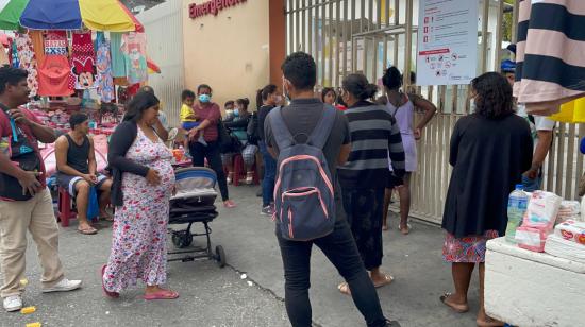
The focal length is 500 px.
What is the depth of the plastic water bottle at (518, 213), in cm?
285.0
